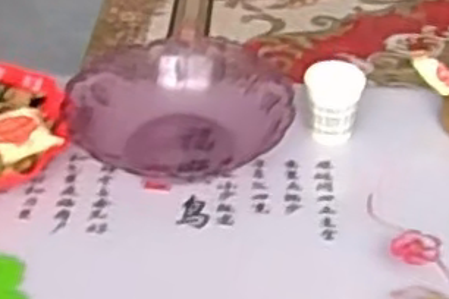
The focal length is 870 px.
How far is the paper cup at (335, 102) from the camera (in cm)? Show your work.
Edges: (335, 59), (335, 145)
Physical span: about 10.2 cm
Apparent span = 145 - 59 = 86 px
Distance = focal length * physical span / apparent span = 870 * 10.2 / 86 = 103.2 cm
